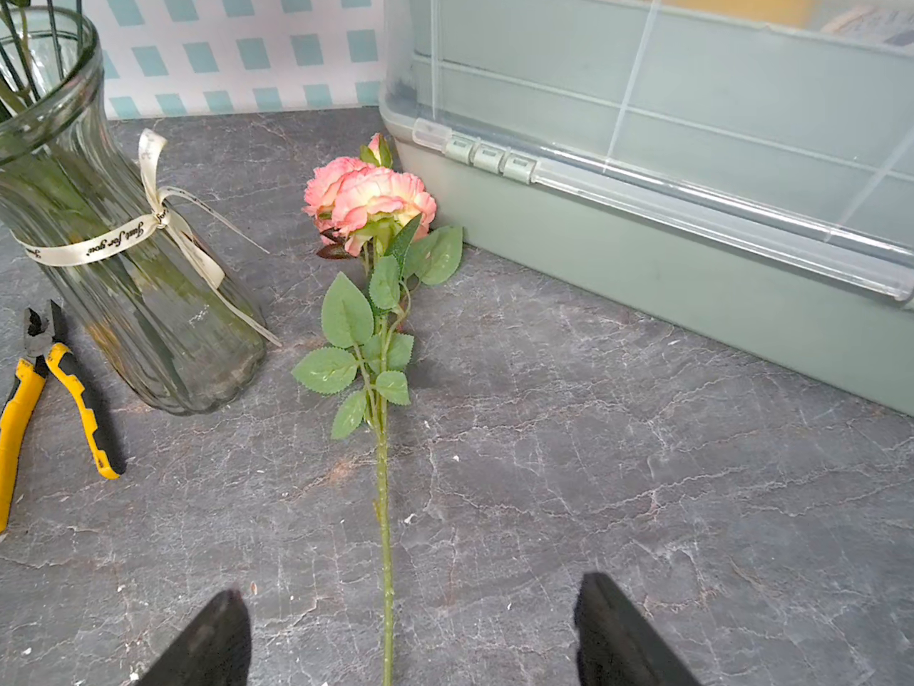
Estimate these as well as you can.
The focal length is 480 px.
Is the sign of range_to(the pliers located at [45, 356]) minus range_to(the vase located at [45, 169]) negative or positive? Positive
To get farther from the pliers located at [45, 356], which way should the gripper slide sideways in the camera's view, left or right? Right
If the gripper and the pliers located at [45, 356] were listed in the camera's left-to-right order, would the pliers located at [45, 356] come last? No
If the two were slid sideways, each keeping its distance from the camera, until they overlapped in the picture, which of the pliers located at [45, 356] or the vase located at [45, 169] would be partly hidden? The pliers
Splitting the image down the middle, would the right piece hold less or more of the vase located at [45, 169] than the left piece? Less
